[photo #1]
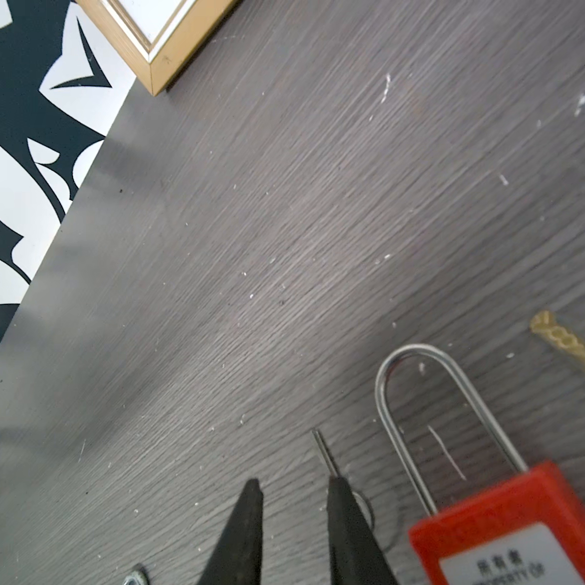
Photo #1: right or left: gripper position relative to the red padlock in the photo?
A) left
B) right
A
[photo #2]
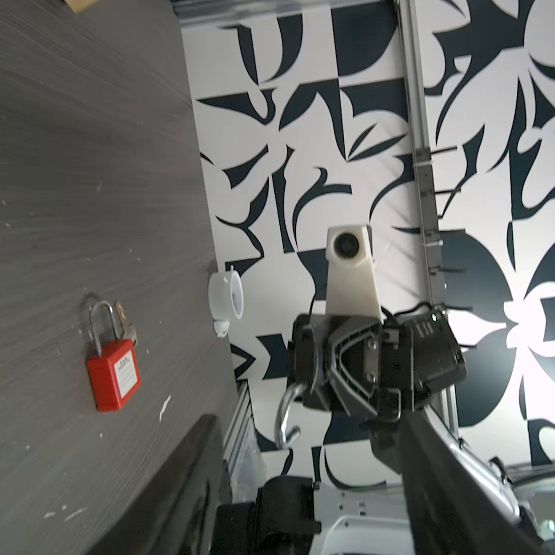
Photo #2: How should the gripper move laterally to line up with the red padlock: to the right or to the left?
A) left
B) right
A
